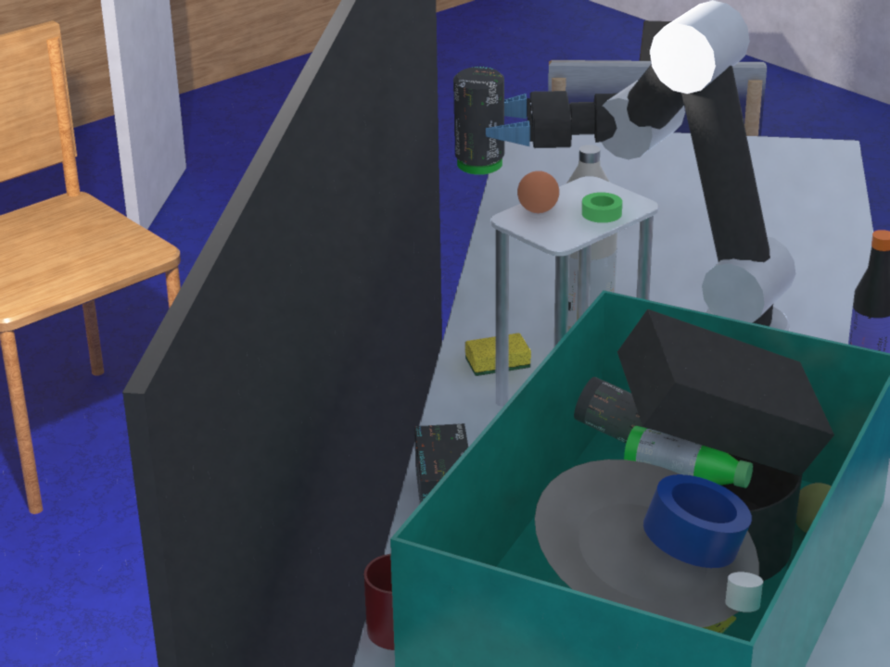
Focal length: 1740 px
In camera coordinates, the spot at (635, 149) has a depth of 2.68 metres.
The Euclidean distance from the cylinder @ (743, 592) to the spot at (401, 379) measures 1.31 metres.
The bottle @ (686, 458) and the sponge @ (486, 354) sit about 0.55 metres from each other.
The estimated depth of the cylinder @ (743, 592) from the camera is 1.84 metres.
